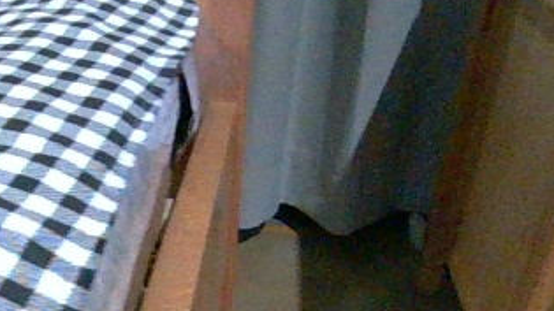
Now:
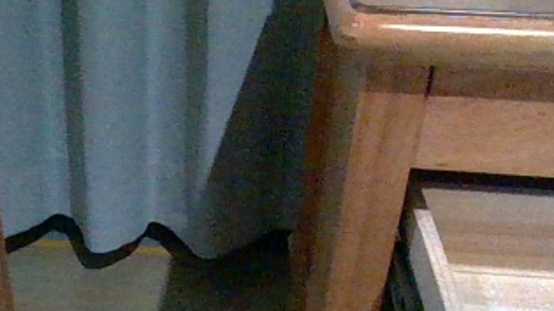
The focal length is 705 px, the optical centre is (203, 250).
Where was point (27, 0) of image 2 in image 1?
hidden
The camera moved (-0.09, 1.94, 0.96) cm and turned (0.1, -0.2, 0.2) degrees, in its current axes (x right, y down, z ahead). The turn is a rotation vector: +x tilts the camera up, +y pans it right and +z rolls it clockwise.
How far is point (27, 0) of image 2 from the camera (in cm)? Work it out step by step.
In image 1: hidden, so can't triangulate
Depth by eye: about 85.0 cm
